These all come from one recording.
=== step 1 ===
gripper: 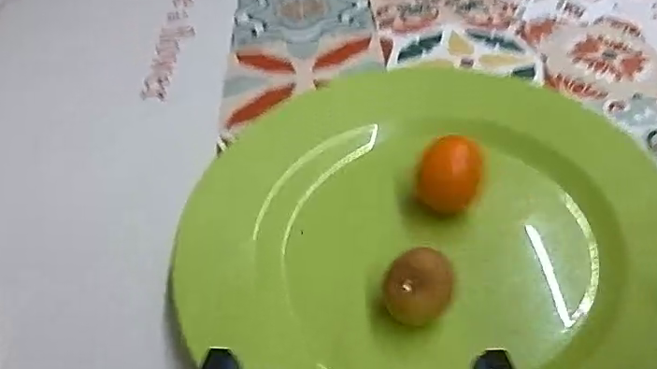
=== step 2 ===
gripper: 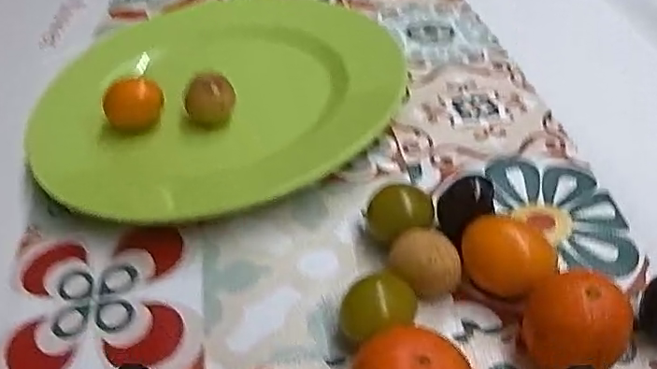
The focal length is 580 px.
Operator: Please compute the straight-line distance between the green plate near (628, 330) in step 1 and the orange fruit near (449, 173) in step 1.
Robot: They're about 9.7 cm apart.
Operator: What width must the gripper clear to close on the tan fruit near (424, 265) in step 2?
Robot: roughly 2.8 cm
